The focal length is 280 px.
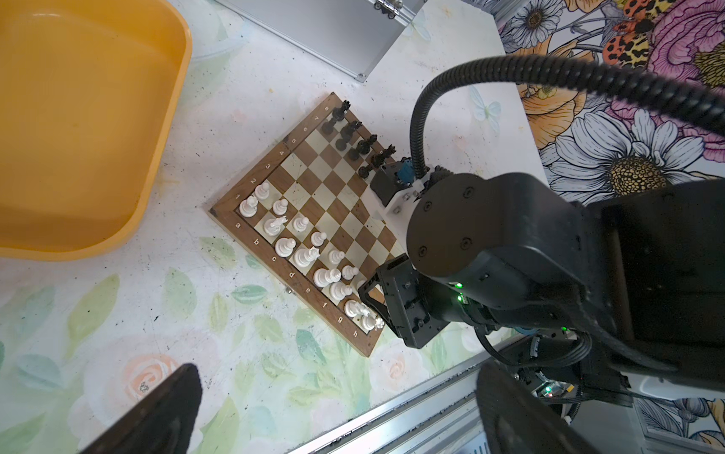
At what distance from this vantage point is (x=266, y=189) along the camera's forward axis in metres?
0.31

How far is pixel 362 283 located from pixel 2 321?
0.32 m

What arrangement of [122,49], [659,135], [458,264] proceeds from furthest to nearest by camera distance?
[659,135] > [122,49] > [458,264]

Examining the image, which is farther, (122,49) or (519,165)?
(519,165)

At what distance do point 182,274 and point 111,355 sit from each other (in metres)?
0.08

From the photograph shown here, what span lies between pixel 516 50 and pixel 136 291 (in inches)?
39.01

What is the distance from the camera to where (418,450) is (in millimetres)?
372

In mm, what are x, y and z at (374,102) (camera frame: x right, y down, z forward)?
(18, -193, 467)

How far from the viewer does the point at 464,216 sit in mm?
145

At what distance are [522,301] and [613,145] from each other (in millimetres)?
724

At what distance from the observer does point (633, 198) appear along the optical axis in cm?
15.9

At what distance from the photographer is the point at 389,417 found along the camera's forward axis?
0.36m

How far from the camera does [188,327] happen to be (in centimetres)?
26.5

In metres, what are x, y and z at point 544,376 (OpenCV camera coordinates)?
(0.302, 0.233, 0.512)

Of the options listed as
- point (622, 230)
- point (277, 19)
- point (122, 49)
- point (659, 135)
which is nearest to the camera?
point (622, 230)

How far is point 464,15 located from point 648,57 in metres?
0.38

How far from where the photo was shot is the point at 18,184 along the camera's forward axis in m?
0.22

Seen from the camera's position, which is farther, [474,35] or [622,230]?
[474,35]

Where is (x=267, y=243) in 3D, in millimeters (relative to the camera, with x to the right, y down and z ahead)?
(-106, 17, 306)

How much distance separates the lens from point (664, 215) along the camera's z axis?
0.14m

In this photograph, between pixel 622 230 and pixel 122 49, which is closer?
pixel 622 230

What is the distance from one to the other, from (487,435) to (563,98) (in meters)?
0.86

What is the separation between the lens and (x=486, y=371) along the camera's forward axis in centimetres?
9.6
